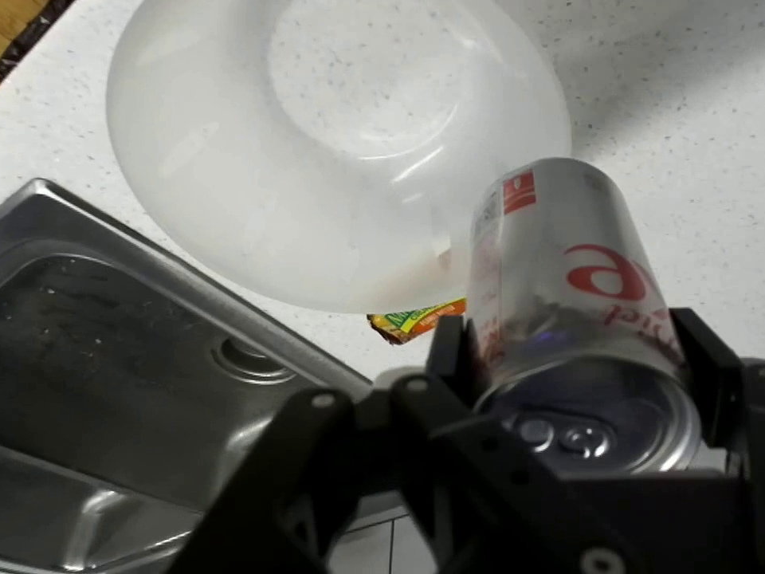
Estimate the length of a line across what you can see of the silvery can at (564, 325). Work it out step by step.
True span ≈ 4.9 cm
Edges: (475, 348), (663, 300)
Apparent span = sqrt((663 - 475)^2 + (348 - 300)^2) = 194 px
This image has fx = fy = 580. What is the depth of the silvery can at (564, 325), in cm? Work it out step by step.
Distance = focal length * true span / apparent span = 580 * 4.9 / 194 = 14.6 cm
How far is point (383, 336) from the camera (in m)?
0.456
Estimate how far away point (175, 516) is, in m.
0.886
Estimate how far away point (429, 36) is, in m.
0.305
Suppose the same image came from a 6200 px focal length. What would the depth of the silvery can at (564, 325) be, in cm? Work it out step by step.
Distance = focal length * true span / apparent span = 6200 * 4.9 / 194 = 156.6 cm
